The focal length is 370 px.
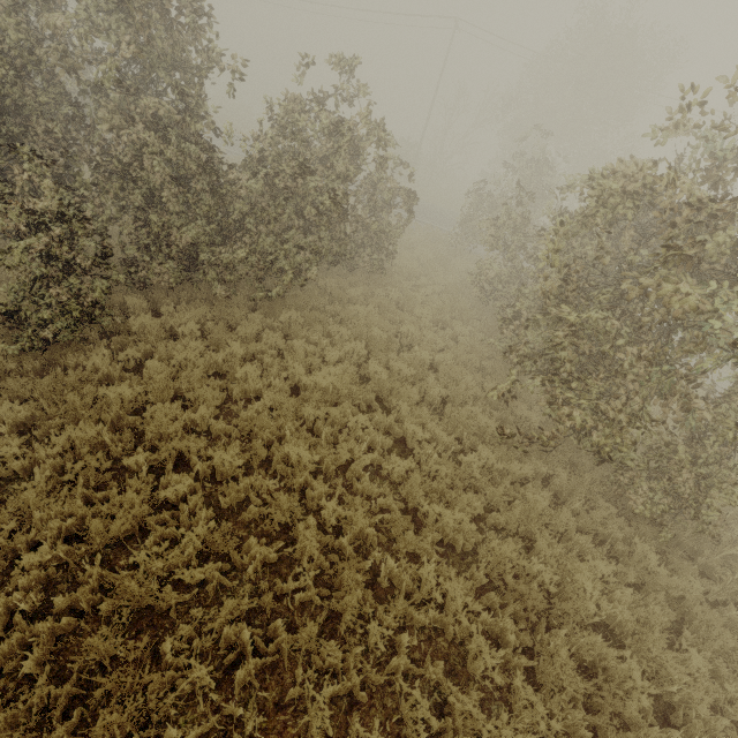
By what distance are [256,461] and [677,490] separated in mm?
7156

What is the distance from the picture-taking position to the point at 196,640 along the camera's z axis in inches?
154

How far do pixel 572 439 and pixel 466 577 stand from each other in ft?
13.4

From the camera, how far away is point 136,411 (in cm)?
648

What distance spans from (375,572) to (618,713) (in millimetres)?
3413

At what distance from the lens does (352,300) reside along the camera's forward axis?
11961 mm

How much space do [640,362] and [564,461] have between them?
3.41 m

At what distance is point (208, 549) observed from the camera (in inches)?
185

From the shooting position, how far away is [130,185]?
25.7ft

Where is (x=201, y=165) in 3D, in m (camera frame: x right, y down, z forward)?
(-3.59, -4.36, 7.90)

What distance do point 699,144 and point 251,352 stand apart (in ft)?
32.1

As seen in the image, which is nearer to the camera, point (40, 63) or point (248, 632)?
point (248, 632)

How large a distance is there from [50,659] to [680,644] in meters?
8.23

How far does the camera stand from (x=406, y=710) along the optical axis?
3791 millimetres

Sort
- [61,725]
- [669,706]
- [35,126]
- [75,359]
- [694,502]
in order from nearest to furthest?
1. [61,725]
2. [669,706]
3. [694,502]
4. [75,359]
5. [35,126]

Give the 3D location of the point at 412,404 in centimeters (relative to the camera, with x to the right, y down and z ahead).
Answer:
(96, 78, 816)

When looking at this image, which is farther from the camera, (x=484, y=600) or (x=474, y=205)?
(x=474, y=205)

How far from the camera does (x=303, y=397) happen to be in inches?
298

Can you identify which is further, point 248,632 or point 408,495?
point 408,495

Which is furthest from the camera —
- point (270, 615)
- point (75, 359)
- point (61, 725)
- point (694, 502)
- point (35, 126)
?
point (35, 126)

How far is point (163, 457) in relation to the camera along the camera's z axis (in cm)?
532

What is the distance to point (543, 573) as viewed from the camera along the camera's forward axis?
5352 mm
